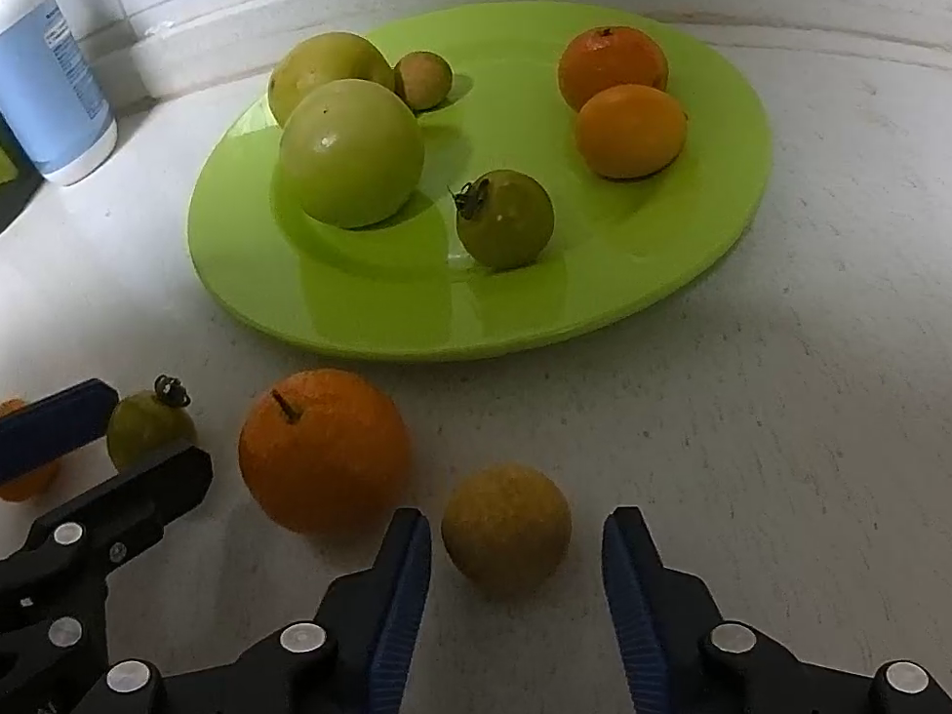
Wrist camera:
The distance between the lens and the green plate at [396, 288] is 17.5 centimetres.
The distance between the lens and the yellow-green fruit at [509, 517] is 12.1 centimetres.
The distance between the lens and the small orange at [325, 442] is 12.3 centimetres.
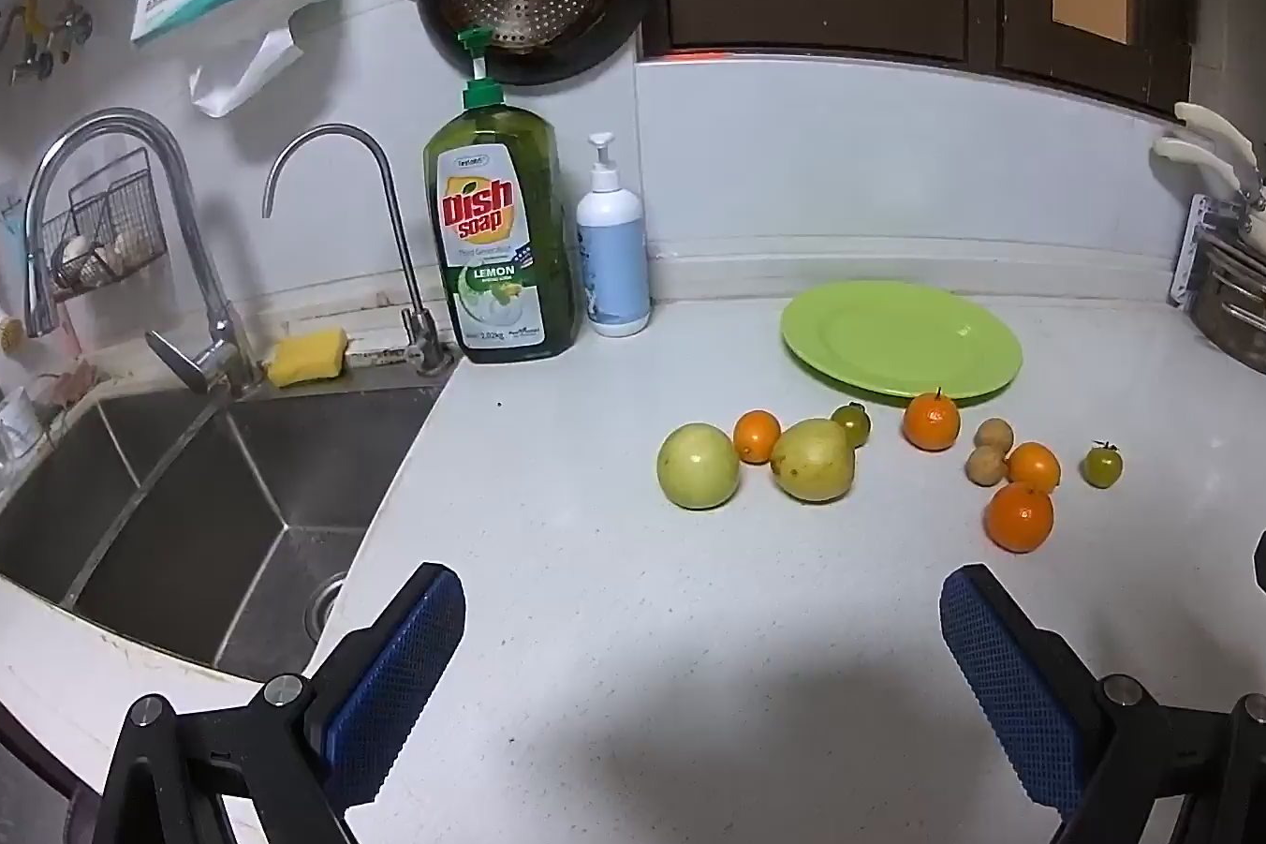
The distance between the lens and the big green fruit at [815, 455] is 32.2 centimetres.
The distance between the lens and the yellow sponge at [300, 358] is 51.9 centimetres.
The distance between the lens and the green dish soap bottle at [493, 164] is 40.2 centimetres.
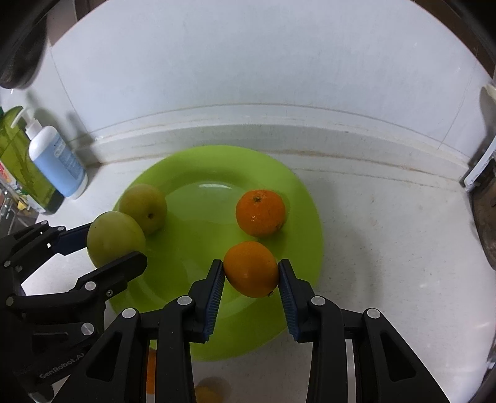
The distance between the lens and the yellow-green fruit at [142, 202] is 14.9 centimetres.
The distance between the lens and the green plate at [202, 182] is 20.8 centimetres.
The distance between the lens and the small orange fruit at [250, 266] is 10.6 centimetres.
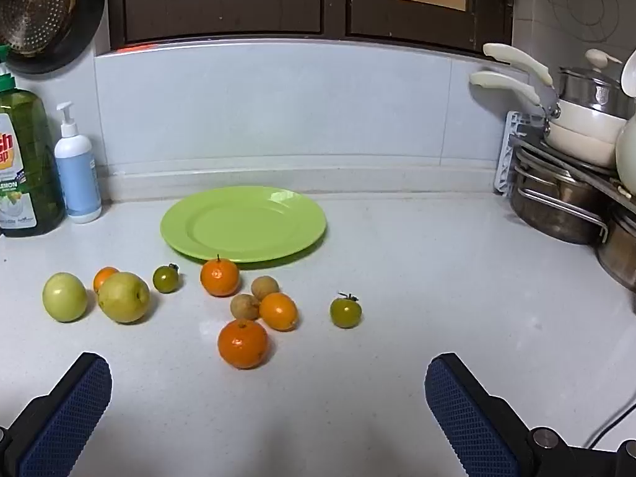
The distance between the lens and the small orange at [244, 339] is 29.7 centimetres.
The distance between the lens and the smooth orange at [220, 275] is 38.2 centimetres.
The distance between the lens and the green dish soap bottle at [13, 129] is 43.3 centimetres.
